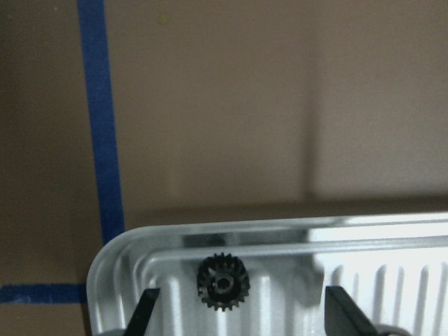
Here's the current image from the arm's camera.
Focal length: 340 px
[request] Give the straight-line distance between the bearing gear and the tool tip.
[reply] Approximately 3.0 cm.
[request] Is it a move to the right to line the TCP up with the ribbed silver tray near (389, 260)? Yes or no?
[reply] Yes.
